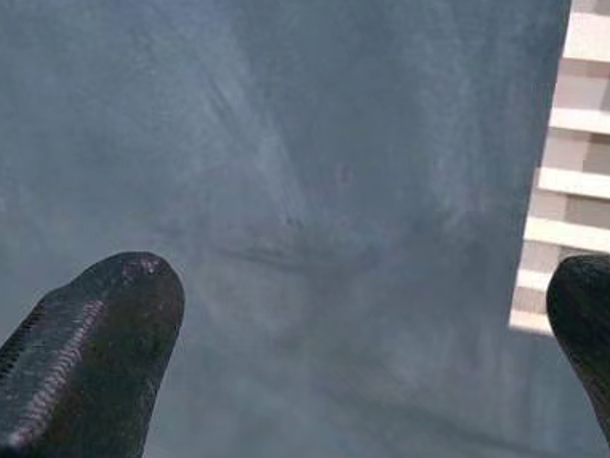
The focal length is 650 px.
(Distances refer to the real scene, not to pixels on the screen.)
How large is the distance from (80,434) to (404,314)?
1.132 feet

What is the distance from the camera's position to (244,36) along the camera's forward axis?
311 millimetres

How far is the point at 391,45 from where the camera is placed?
0.28 metres

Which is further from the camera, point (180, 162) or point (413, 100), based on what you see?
point (180, 162)

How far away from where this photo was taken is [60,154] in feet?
1.39

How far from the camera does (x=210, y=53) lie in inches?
12.79

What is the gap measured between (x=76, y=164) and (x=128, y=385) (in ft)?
1.21

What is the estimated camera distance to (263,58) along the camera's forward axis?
31.5 cm

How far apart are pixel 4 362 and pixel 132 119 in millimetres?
326

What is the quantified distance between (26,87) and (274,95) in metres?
0.17

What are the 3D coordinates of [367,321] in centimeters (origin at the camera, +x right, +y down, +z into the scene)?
(4.1, 6.0, 41.9)

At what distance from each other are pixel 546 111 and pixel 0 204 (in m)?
0.39

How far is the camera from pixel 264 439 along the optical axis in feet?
1.94

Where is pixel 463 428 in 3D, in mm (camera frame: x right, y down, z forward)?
(113, 143, 457)

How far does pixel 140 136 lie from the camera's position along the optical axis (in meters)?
0.38

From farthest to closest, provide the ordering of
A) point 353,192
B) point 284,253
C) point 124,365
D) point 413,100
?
point 284,253 > point 353,192 > point 413,100 > point 124,365

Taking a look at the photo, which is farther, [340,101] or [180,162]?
[180,162]

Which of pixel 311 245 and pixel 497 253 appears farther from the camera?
pixel 311 245

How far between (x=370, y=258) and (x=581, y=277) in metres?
0.29

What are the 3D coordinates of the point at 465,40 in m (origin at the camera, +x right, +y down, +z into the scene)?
(0.067, -0.079, 0.269)

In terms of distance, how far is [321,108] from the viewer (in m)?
0.32

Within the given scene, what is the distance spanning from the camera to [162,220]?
428 millimetres

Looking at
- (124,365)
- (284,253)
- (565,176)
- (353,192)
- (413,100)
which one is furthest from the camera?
(284,253)
